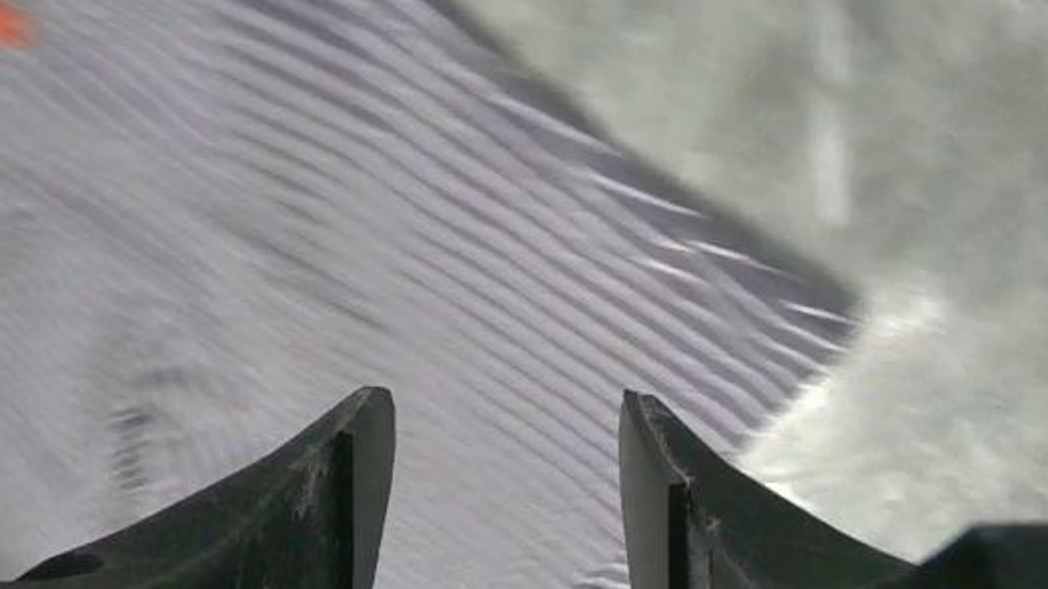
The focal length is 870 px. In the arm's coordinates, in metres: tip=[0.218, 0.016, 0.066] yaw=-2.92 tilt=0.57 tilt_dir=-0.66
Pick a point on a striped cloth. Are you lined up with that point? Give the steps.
Striped cloth: pixel (233, 201)
Where the gripper would land: (615, 277)
Offset right in the image ~ -0.105 m
Offset up in the image ~ 0.006 m
Image right, in the arm's axes = (cos(yaw), sin(yaw)) = (cos(-2.92), sin(-2.92)) = (-0.976, -0.220)
Image up, in the arm's axes = (-sin(yaw), cos(yaw)) = (0.220, -0.976)
Move = offset right * image right + offset up * image up = -0.105 * (-0.976, -0.220) + 0.006 * (0.220, -0.976) = (0.104, 0.017) m
Goal = tip + move = (0.218, 0.016) + (0.104, 0.017) = (0.322, 0.033) m
Length of the move = sqrt(0.104**2 + 0.017**2) = 0.105 m
Lined up (within 0.02 m)? 0.105 >= 0.02, so no
